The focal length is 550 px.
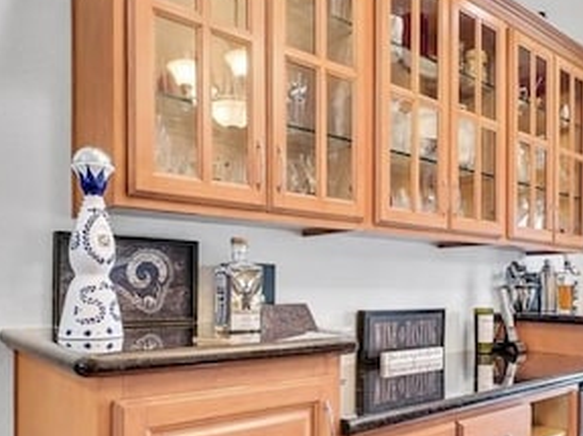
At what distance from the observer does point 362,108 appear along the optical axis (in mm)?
1639

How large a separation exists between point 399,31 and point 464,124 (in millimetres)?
420

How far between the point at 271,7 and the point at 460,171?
91cm

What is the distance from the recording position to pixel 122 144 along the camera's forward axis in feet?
3.93

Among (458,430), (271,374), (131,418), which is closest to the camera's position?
(131,418)

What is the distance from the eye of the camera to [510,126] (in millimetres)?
2148

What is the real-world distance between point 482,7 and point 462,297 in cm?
116

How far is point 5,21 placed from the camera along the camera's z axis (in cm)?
133

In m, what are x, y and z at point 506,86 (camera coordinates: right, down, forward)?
(0.85, -0.51, 2.15)

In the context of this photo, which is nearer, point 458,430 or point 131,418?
point 131,418

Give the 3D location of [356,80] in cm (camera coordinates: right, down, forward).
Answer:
(19, -39, 163)

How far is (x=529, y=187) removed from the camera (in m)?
2.27

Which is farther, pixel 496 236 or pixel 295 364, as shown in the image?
pixel 496 236

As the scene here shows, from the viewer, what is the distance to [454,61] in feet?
6.31

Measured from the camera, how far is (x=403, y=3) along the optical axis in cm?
182

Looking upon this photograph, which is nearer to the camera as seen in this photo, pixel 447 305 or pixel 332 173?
pixel 332 173

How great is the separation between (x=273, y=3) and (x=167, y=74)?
350mm

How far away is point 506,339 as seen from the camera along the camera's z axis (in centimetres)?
236

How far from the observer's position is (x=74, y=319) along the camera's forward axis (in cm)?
103

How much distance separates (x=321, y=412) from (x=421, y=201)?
36.2 inches

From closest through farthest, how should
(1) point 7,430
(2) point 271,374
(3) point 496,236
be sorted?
(2) point 271,374 → (1) point 7,430 → (3) point 496,236

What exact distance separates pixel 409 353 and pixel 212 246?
2.46ft

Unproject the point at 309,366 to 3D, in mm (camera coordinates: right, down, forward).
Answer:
(39, 299, 1076)
